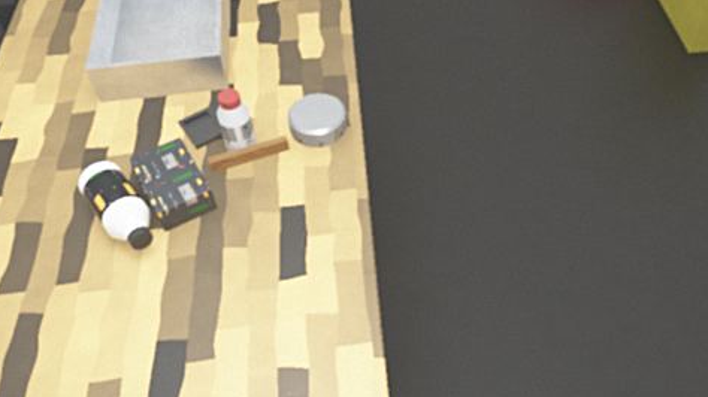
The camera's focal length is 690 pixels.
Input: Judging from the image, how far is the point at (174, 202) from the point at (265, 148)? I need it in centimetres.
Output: 15.8 cm
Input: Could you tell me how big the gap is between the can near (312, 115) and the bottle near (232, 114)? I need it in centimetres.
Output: 5.1 cm
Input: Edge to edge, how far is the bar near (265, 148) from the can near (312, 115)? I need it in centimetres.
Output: 1.1 cm
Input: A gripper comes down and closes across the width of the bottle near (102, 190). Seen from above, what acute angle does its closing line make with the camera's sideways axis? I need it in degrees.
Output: 33°
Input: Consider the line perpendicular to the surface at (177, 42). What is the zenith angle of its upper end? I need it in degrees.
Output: 0°
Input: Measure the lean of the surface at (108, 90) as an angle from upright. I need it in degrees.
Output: 0°
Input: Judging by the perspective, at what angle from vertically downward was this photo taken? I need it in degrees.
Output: 39°
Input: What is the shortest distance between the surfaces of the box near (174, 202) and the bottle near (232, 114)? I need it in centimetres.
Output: 5.5 cm
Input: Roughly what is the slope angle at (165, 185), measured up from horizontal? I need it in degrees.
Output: 0°
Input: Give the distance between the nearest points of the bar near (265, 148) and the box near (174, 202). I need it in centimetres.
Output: 1.9 cm
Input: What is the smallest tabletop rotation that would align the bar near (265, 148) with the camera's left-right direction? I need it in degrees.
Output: 20°
